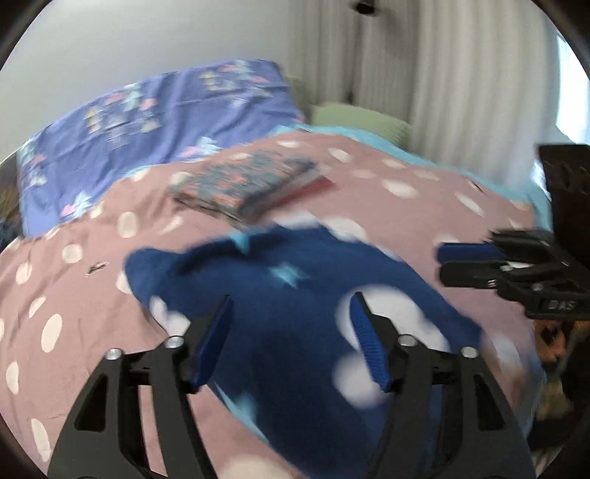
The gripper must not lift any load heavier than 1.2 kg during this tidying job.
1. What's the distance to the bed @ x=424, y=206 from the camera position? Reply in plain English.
The depth is 378mm.
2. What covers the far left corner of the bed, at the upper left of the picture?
It is a blue-purple fabric item with a light and pink print, such as a pillow or blanket.
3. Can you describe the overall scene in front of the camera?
A black gripper with two fingers reaches over a bed spread with pink, white-spotted fabric. A crumpled dark blue cloth with stars and pale spots lies in front of it, with a folded patterned cloth further back. Pale curtains hang behind the bed, and another piece of black equipment shows at the right edge.
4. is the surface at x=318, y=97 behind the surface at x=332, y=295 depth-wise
yes
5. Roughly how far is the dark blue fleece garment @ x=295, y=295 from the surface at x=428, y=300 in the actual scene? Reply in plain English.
I'd say 116mm.
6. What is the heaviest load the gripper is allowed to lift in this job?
1.2 kg
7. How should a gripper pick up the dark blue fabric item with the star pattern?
Pinch a raised fold of the cloth and lift slowly, so that the bedding underneath isn't caught too.
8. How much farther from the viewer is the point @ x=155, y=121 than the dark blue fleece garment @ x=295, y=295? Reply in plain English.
Something like 577mm.
